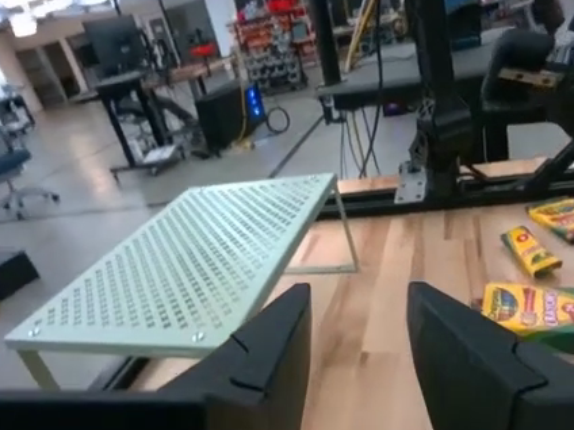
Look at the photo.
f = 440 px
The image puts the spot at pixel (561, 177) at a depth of 0.66m.
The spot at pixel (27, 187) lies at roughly 5.17m from the camera.
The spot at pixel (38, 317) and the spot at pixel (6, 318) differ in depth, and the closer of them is the spot at pixel (38, 317).
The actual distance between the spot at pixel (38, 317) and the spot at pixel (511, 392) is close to 0.45m.
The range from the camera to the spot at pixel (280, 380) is 0.06m.
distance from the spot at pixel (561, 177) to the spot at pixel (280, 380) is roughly 0.74m
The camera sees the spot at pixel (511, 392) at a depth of 0.06m.
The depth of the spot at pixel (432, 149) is 0.67m.
